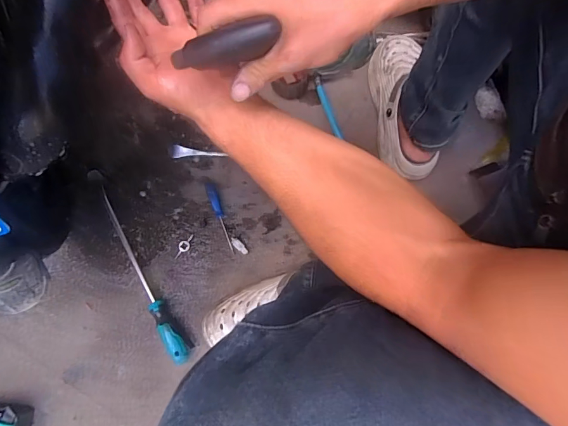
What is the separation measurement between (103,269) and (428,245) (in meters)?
0.552

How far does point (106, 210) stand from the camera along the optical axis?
678 mm

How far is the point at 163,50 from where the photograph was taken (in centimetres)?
38.6

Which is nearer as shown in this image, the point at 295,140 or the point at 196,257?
the point at 295,140

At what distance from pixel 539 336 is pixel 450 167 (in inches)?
25.14

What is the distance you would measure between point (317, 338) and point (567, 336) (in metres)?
0.119

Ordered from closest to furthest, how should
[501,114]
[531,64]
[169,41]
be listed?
[169,41]
[531,64]
[501,114]

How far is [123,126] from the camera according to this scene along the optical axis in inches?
28.72

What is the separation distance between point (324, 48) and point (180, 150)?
0.484 metres

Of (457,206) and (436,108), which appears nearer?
(436,108)

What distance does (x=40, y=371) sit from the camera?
594 mm

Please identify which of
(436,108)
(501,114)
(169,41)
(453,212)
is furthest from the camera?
(501,114)

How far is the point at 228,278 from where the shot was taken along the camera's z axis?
67.4 cm

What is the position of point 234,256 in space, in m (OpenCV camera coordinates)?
(-0.088, 0.076, 0.686)

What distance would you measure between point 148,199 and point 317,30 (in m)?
0.498

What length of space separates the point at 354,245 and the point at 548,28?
1.070 feet

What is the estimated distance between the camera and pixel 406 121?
675mm

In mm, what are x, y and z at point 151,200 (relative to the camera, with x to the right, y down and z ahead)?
(-237, -23, 691)

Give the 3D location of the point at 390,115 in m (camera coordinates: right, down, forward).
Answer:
(0.191, -0.175, 0.724)

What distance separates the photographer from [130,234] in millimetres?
672

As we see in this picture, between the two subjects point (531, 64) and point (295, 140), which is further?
point (531, 64)

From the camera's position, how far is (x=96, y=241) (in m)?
0.663

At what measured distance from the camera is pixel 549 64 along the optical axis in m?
0.411
